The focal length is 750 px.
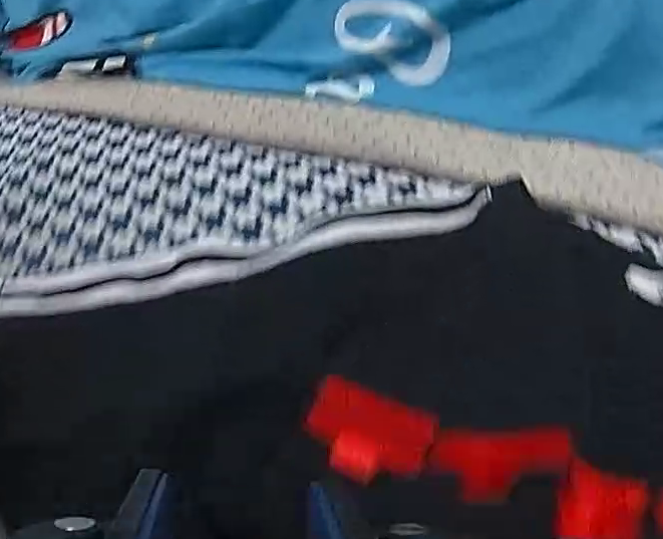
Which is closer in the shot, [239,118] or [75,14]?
[239,118]

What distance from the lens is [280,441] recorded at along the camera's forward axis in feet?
0.82

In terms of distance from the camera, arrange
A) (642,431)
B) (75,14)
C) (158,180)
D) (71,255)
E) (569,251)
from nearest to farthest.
(642,431) → (569,251) → (71,255) → (158,180) → (75,14)

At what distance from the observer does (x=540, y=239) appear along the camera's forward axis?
309 millimetres

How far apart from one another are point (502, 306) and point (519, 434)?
0.197ft

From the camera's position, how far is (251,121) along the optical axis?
45.1 centimetres

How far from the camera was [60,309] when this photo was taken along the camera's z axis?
335 mm

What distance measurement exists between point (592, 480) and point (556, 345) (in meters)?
0.06

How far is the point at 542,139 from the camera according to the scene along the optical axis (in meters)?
0.37

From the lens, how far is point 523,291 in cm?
28.9

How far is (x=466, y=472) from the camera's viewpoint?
0.763 ft

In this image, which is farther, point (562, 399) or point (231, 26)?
point (231, 26)

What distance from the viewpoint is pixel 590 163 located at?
35.4 centimetres

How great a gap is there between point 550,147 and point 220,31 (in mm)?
227

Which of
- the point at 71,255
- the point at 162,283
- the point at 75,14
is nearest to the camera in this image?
the point at 162,283

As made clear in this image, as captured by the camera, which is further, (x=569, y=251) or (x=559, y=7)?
(x=559, y=7)

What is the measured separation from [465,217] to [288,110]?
151mm

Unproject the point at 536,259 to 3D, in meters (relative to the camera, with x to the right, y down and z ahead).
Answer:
(0.084, -0.005, 0.300)

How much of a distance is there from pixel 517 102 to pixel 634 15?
81 mm

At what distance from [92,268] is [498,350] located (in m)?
0.20

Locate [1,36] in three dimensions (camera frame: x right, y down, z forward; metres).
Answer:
(-0.289, -0.213, 0.600)

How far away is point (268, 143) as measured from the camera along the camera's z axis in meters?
0.45

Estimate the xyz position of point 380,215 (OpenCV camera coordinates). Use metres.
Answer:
(0.024, -0.026, 0.357)
